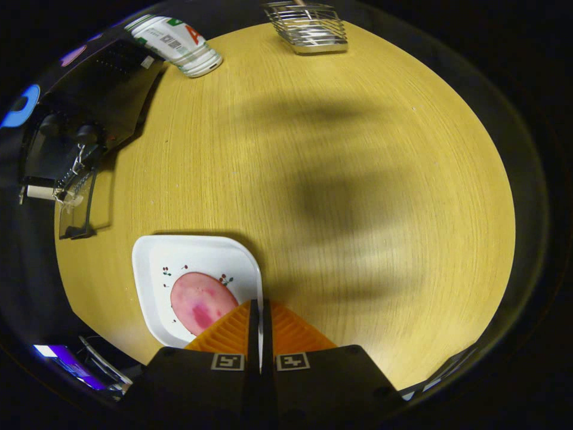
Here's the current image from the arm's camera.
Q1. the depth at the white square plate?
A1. ~0.165 m

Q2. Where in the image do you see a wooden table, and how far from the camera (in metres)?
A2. x=354, y=179, 0.140 m

